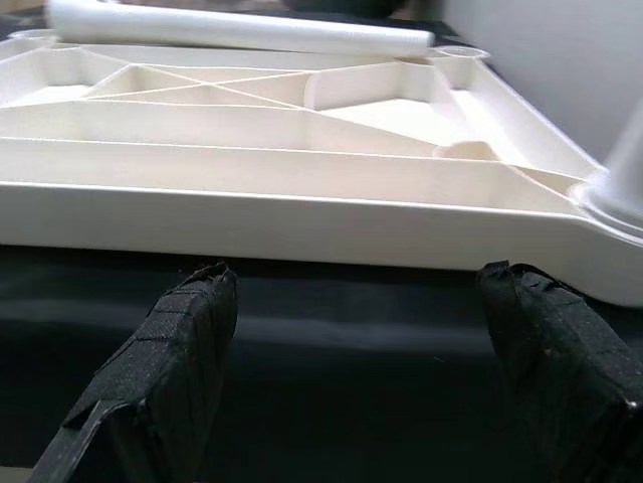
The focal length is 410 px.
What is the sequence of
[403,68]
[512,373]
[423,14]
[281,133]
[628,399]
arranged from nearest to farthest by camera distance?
[628,399], [512,373], [281,133], [403,68], [423,14]

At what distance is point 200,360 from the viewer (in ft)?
0.250

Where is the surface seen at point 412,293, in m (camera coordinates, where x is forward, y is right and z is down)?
(0.174, 0.040, 0.024)

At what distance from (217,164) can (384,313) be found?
0.334 ft

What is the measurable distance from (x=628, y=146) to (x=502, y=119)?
182mm

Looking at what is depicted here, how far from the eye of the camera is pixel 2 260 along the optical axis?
18.1 centimetres

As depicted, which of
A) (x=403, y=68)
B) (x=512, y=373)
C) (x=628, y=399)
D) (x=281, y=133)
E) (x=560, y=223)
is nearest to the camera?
(x=628, y=399)

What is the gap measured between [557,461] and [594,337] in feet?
0.076

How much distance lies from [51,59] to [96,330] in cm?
36.9

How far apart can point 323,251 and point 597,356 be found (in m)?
0.119

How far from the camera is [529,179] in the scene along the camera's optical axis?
0.185 metres

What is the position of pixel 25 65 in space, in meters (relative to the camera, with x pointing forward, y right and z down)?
(0.378, -0.276, -0.160)

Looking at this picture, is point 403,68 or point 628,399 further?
point 403,68

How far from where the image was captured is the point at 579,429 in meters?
0.066

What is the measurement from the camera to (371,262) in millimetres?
178

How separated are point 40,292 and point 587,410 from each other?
0.192 metres

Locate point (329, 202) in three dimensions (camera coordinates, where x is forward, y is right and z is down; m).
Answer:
(0.156, 0.004, -0.013)

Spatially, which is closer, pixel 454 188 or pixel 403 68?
pixel 454 188

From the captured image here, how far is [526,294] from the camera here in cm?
8.2

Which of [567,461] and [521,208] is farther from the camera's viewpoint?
[521,208]

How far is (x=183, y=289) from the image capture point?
0.088 metres

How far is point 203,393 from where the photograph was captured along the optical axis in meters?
0.077

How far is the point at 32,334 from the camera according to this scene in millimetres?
156
